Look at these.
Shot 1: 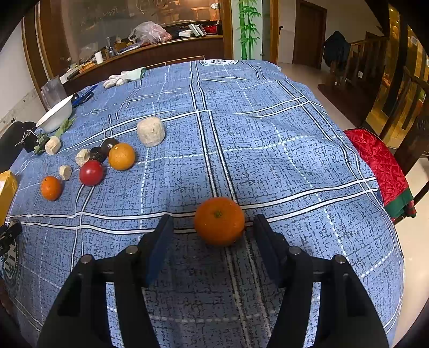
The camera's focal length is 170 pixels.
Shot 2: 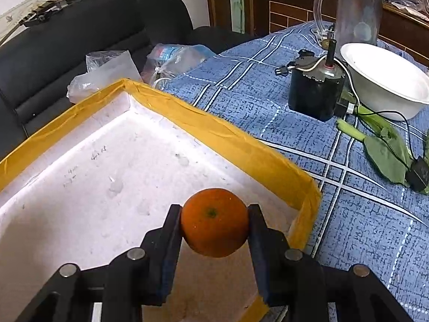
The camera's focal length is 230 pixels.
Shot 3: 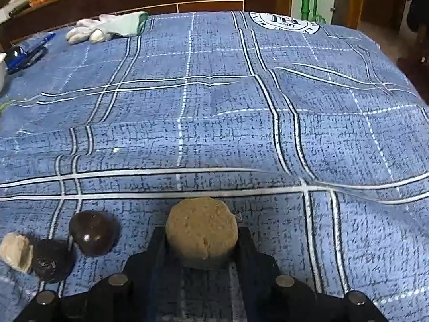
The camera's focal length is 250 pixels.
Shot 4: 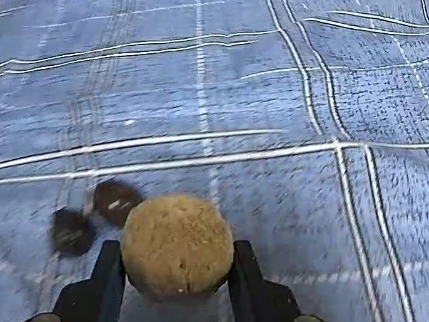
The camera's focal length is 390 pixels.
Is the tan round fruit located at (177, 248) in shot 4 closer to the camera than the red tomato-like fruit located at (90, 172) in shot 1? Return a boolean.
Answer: True
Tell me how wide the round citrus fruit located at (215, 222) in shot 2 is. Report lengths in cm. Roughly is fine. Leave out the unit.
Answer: 3
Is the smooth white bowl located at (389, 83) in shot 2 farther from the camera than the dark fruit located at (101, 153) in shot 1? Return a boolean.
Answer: True
